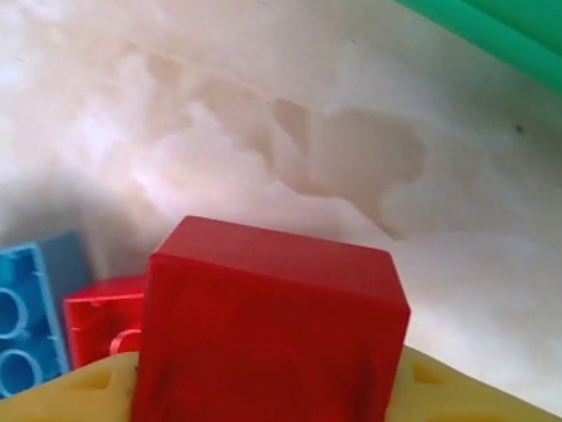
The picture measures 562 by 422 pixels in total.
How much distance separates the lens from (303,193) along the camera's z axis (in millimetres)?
151

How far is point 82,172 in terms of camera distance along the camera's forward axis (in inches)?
6.30

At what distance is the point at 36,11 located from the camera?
156mm

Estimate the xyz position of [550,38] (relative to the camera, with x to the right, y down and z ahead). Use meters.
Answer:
(0.047, -0.030, 0.103)

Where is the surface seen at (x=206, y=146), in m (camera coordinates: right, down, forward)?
(-0.020, -0.017, 0.154)

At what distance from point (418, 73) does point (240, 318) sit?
91 millimetres

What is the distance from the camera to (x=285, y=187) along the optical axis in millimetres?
152

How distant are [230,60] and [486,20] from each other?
67mm

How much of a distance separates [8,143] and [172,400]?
11.5cm

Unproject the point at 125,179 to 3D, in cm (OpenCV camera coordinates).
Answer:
(-4.2, -0.9, 15.8)

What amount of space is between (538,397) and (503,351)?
0.014 metres

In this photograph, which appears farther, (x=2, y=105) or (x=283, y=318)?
(x=2, y=105)

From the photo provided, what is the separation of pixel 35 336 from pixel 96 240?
2.9 cm

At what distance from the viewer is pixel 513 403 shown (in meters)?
0.077

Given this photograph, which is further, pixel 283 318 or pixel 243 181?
pixel 243 181

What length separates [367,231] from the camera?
0.150 m

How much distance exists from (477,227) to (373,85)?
0.043m

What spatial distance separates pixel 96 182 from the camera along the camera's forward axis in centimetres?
16.0

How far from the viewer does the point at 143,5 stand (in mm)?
151

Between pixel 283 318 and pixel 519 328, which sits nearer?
pixel 283 318

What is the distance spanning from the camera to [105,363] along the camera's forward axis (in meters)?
0.086
